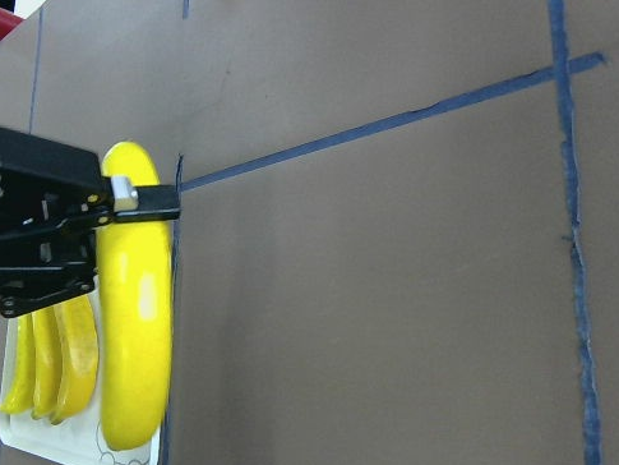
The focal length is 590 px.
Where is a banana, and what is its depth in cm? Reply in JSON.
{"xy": [17, 401], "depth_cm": 80.0}
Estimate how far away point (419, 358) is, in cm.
42.0
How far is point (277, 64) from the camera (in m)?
0.57
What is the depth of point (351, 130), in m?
0.49
